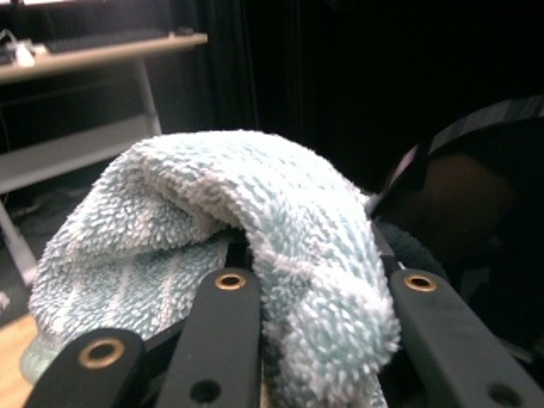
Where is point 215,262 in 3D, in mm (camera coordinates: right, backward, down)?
(-15, -100, 16)

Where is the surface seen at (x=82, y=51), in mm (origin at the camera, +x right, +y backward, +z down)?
(-643, -1237, -517)

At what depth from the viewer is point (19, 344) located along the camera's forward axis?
0.341 meters

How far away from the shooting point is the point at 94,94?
1.564 m

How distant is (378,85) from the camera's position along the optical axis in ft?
4.023

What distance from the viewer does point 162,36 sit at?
4.555ft

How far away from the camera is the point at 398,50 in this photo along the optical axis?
1.130 m

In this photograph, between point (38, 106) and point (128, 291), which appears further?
point (38, 106)

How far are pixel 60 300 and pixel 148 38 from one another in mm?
1490

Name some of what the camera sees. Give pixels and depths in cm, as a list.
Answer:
- light blue-and-white cloth [247, 230]: 8.0 cm

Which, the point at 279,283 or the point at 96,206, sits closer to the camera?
the point at 279,283

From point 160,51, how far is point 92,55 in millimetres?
234

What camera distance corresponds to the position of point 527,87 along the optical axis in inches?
36.93

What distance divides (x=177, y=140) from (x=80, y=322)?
0.175 ft

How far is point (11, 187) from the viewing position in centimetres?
144.0

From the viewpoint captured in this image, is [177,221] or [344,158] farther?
[344,158]

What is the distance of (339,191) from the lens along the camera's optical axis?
0.291 ft

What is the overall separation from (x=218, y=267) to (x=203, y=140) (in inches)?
1.33
